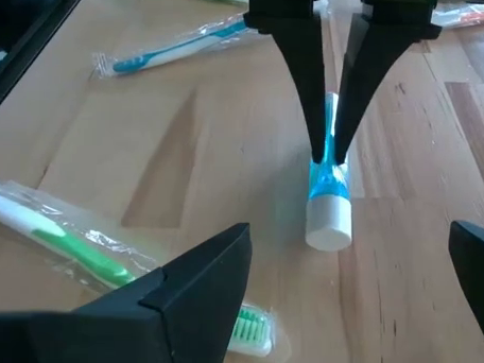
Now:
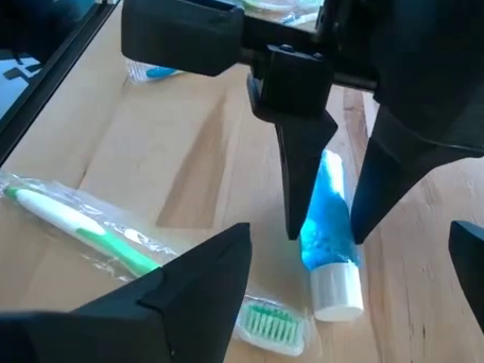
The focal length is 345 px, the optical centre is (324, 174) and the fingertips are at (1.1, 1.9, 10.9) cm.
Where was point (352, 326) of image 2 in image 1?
[322, 324]
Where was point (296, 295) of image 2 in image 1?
[264, 295]
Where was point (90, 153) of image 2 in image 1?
[52, 151]
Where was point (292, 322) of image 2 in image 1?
[258, 321]
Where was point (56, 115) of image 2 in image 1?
[16, 110]
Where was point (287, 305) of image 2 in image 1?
[253, 305]
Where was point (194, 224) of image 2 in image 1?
[161, 223]
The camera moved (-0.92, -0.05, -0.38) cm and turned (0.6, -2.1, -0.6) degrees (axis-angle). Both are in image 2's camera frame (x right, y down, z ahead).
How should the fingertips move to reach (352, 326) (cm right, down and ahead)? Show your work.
Match in image 1: (322, 324)
Lens distortion: small
Corrected for the turn = (322, 324) rotated by (-0.6, 2.1, 0.6) degrees = (333, 328)
Parallax in x = 333 - 352 = -19 px
Pixels from centre = 333 - 324 = 9 px
Depth = (focal length × move right - pixels from centre × move ahead) / parallax = (345 × (-0.92) - 9 × (-0.38)) / (-19) = (-317.4 - (-3.42)) / (-19) = -313.98 / (-19) = 16.5 cm
Right of the camera = (x - centre x) × depth / focal length = (352 - 324) × 16.5 / 345 = 1.3 cm
Down from the camera = (y - centre y) × depth / focal length = (326 - 174) × 16.5 / 345 = 7.3 cm
Offset = (right, down, depth) - fingertips = (1.3, 7.3, 16.5) - (1.1, 1.9, 10.9) = (0.2, 5.4, 5.6) cm
Would closing now pinch that exact spot? no
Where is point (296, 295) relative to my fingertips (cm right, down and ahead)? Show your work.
Match in image 1: (264, 295)
Lens distortion: small
Corrected for the turn = (264, 295) rotated by (-0.6, 2.1, 0.6) degrees = (275, 298)
Parallax in x = 275 - 296 = -21 px
Pixels from centre = 275 - 324 = -49 px
Depth = (focal length × move right - pixels from centre × move ahead) / parallax = (345 × (-0.92) - (-49) × (-0.38)) / (-21) = (-317.4 - 18.62) / (-21) = -336.02 / (-21) = 16.0 cm
Right of the camera = (x - centre x) × depth / focal length = (296 - 324) × 16.0 / 345 = -1.3 cm
Down from the camera = (y - centre y) × depth / focal length = (295 - 174) × 16.0 / 345 = 5.6 cm
Offset = (right, down, depth) - fingertips = (-1.3, 5.6, 16.0) - (1.1, 1.9, 10.9) = (-2.4, 3.7, 5.1) cm
Would closing now pinch that exact spot? no
